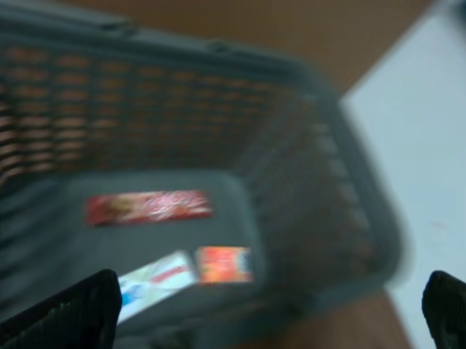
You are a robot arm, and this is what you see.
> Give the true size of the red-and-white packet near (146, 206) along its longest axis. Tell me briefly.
Along its longest axis, the red-and-white packet near (146, 206) measures 17.2 cm.
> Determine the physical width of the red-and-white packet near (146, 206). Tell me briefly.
The true width of the red-and-white packet near (146, 206) is 4.4 cm.
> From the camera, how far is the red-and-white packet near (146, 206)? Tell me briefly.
The red-and-white packet near (146, 206) lies at roughly 46.2 cm from the camera.
